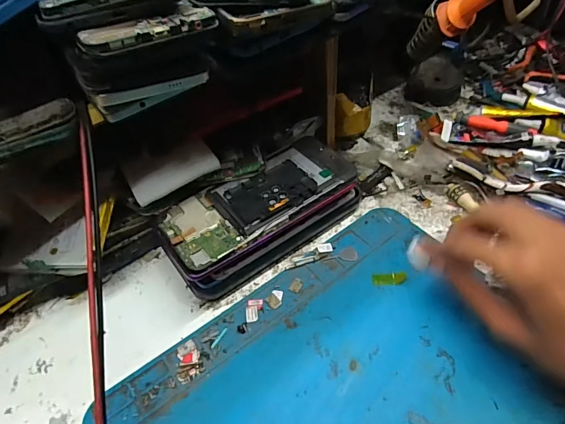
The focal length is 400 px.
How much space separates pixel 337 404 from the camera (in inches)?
10.22

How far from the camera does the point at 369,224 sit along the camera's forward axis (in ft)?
1.178

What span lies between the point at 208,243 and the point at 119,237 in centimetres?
9.3

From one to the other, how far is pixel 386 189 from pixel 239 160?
14.9 cm

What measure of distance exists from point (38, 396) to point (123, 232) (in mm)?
132

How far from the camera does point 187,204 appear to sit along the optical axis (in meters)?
0.322

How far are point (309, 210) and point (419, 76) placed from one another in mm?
266

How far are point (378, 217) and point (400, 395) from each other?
6.12 inches

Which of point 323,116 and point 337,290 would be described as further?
point 323,116

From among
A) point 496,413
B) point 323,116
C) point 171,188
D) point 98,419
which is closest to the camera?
point 98,419

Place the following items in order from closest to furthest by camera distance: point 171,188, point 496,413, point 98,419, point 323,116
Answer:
point 98,419 < point 496,413 < point 171,188 < point 323,116

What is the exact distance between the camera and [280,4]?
23.6cm

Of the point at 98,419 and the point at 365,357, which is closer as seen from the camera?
the point at 98,419

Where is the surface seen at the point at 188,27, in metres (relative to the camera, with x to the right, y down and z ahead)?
(-0.050, -0.098, 0.210)

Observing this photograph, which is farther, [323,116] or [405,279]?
[323,116]

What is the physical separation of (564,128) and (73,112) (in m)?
0.463

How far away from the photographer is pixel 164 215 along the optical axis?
1.049ft

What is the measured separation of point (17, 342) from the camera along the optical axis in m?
0.312

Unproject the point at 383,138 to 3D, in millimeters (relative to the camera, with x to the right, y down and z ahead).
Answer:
(113, -83, 445)

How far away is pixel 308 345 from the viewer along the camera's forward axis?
287 mm

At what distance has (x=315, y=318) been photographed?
0.990ft

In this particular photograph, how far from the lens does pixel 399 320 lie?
29.5 cm

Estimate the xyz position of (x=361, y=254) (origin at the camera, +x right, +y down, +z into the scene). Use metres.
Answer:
(0.067, 0.036, 0.337)
